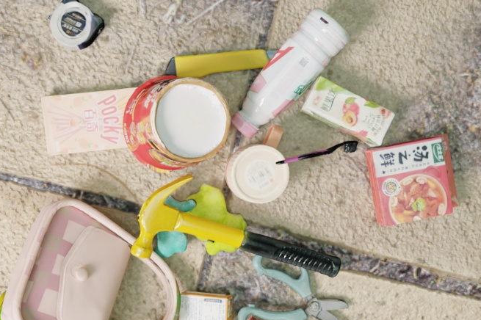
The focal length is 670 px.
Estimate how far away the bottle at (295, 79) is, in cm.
94.3
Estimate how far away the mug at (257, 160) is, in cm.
93.7
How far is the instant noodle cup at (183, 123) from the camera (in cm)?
90.9
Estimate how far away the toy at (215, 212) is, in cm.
97.9
